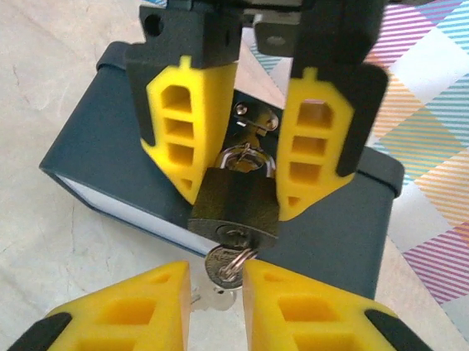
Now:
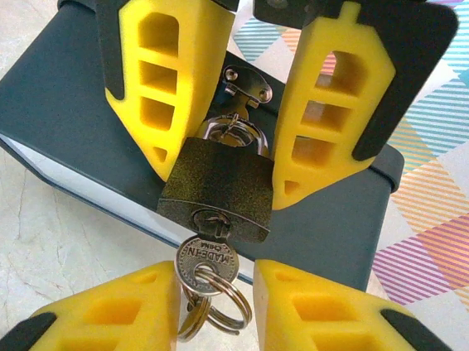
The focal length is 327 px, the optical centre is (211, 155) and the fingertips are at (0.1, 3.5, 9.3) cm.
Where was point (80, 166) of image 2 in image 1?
[123, 196]
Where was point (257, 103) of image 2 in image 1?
[265, 131]
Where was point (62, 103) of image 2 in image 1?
[107, 149]
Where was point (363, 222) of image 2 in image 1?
[369, 224]
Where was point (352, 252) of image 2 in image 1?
[362, 252]
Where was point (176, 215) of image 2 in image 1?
[203, 231]
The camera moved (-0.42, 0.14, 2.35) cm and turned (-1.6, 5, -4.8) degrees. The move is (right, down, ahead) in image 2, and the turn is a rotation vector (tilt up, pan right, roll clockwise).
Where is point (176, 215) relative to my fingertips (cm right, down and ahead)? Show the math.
Match in image 1: (203, 231)
Lens distortion: small
Without the rotation = (203, 231) rotated by (1.6, -5, 4.8) degrees = (169, 220)
Parallax in x = 169 - 176 = -7 px, too small to triangulate
Depth by eye ~ 9.4 cm
Right of the camera = (x - centre x) * depth / focal length = (176 - 211) * 9.4 / 327 = -1.0 cm
Down from the camera = (y - centre y) * depth / focal length = (215 - 155) * 9.4 / 327 = 1.7 cm
Offset = (right, down, depth) - fingertips = (-1.0, 1.7, 9.4) - (0.1, 3.5, 9.3) = (-1.1, -1.8, 0.1) cm
Between the fingers? maybe
